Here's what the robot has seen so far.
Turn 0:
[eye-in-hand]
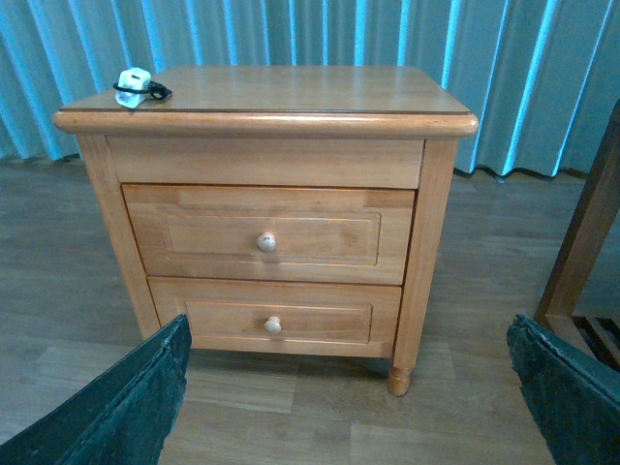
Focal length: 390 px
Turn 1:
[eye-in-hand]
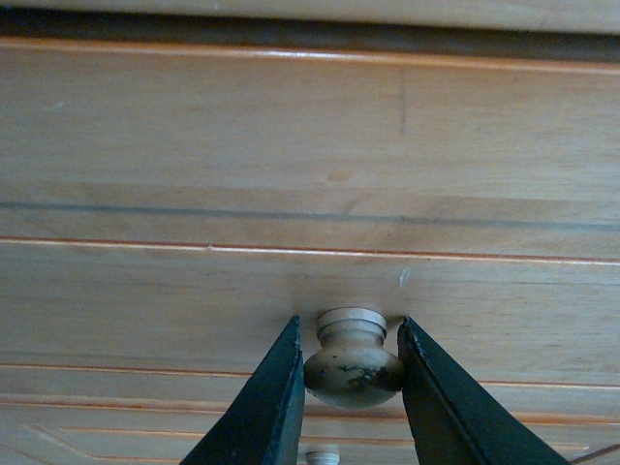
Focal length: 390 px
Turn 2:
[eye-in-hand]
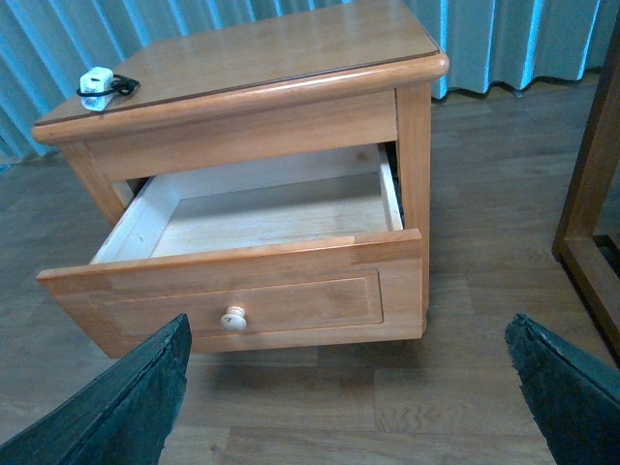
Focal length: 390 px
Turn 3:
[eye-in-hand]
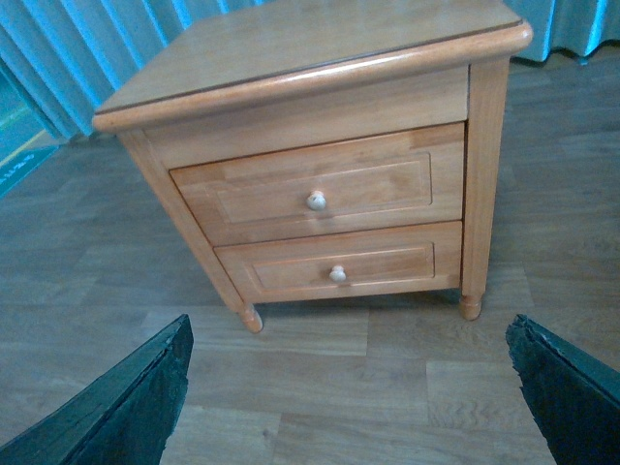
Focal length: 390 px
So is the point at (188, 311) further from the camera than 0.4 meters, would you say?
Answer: Yes.
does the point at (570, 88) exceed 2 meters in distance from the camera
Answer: No.
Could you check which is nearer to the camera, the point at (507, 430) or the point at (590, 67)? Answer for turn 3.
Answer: The point at (507, 430).
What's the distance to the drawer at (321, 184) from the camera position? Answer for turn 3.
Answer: About 0.486 meters.
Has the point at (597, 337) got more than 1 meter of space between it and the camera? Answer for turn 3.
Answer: No.
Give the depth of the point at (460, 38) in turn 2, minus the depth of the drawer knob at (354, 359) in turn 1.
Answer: 1.216 meters.
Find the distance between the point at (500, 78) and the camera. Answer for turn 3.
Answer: About 0.370 meters.
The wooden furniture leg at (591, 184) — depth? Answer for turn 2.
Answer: About 0.657 meters.
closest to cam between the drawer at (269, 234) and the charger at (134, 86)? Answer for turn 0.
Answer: The charger.
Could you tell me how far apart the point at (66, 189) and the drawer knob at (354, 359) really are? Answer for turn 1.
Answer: About 0.067 meters.
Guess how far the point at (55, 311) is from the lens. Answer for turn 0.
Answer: About 0.886 meters.
